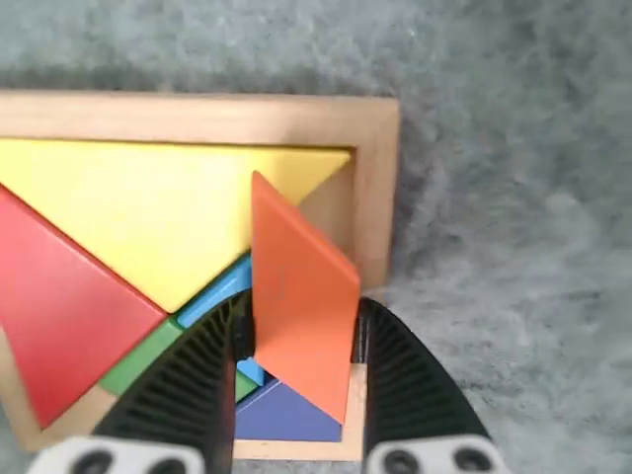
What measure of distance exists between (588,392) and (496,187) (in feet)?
0.28

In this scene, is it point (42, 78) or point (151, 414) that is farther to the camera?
point (42, 78)

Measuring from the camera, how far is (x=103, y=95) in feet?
0.34

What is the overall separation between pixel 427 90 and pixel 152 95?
67mm

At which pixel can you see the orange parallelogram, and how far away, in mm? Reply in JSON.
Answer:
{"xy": [297, 297], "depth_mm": 109}

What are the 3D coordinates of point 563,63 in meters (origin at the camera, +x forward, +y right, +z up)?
(0.109, 0.058, 0.042)

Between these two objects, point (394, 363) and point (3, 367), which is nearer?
point (394, 363)

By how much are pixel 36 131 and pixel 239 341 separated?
0.07 meters

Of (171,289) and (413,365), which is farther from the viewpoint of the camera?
(171,289)

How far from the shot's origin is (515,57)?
0.355 feet

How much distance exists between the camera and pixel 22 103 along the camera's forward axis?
10.5cm

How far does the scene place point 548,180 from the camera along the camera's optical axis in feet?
0.40

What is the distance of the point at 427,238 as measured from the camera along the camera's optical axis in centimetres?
12.8

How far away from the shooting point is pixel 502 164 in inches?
4.68

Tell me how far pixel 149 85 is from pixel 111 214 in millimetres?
35

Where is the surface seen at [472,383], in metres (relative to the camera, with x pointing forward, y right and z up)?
(0.152, 0.050, -0.050)

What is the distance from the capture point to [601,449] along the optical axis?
0.16 metres

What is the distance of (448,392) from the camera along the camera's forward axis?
3.54 inches

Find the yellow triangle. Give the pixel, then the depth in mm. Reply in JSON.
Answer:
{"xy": [169, 211], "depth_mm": 116}
